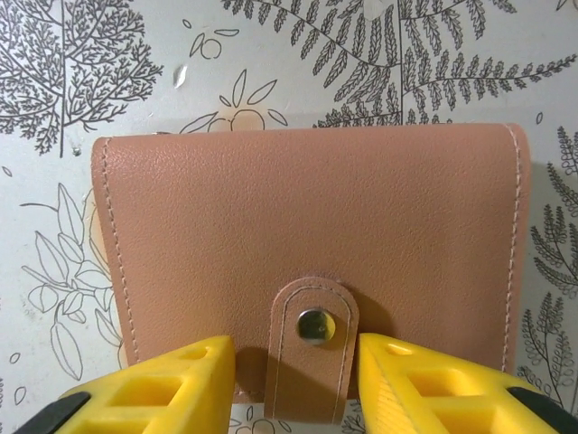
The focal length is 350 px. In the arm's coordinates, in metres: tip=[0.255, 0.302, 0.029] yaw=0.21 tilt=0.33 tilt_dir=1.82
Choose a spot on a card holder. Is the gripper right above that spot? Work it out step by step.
Card holder: pixel (307, 244)
Spot straight below the gripper: (296, 351)
Offset right in the image ~ 0.003 m
Offset up in the image ~ 0.029 m
Image right, in the arm's axes = (cos(yaw), sin(yaw)) = (cos(0.21), sin(0.21)) = (0.978, 0.208)
Image up, in the arm's axes = (-sin(yaw), cos(yaw)) = (-0.208, 0.978)
Move = offset right * image right + offset up * image up = 0.003 * (0.978, 0.208) + 0.029 * (-0.208, 0.978) = (-0.003, 0.029) m
Target = tip + move = (0.255, 0.302) + (-0.003, 0.029) = (0.252, 0.331) m
Distance to move = sqrt((-0.003)**2 + 0.029**2) = 0.029 m
Lined up (within 0.02 m)? 0.029 >= 0.02, so no
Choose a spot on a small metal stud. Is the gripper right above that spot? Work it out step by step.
Small metal stud: pixel (313, 325)
Spot straight below the gripper: (296, 351)
Offset right in the image ~ 0.004 m
Offset up in the image ~ 0.010 m
Image right, in the arm's axes = (cos(yaw), sin(yaw)) = (cos(0.21), sin(0.21)) = (0.978, 0.208)
Image up, in the arm's axes = (-sin(yaw), cos(yaw)) = (-0.208, 0.978)
Move = offset right * image right + offset up * image up = 0.004 * (0.978, 0.208) + 0.010 * (-0.208, 0.978) = (0.002, 0.011) m
Target = tip + move = (0.255, 0.302) + (0.002, 0.011) = (0.257, 0.313) m
Distance to move = sqrt(0.002**2 + 0.011**2) = 0.011 m
Lined up (within 0.02 m)? 0.011 < 0.02, so yes
